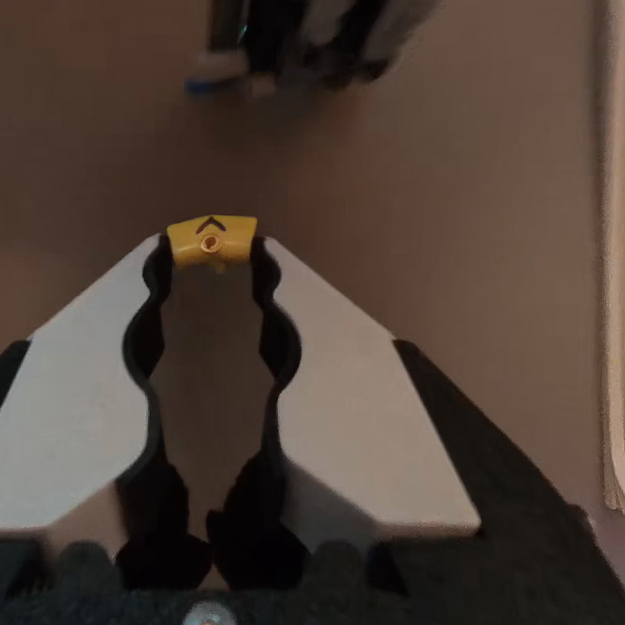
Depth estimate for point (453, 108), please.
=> 19.5 centimetres from the camera.
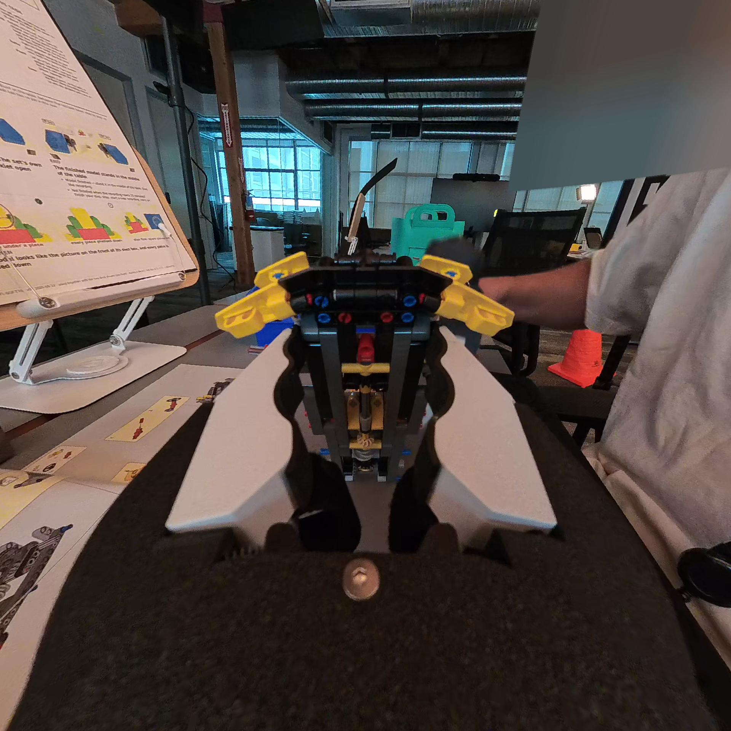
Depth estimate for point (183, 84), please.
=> 460.8 centimetres from the camera.
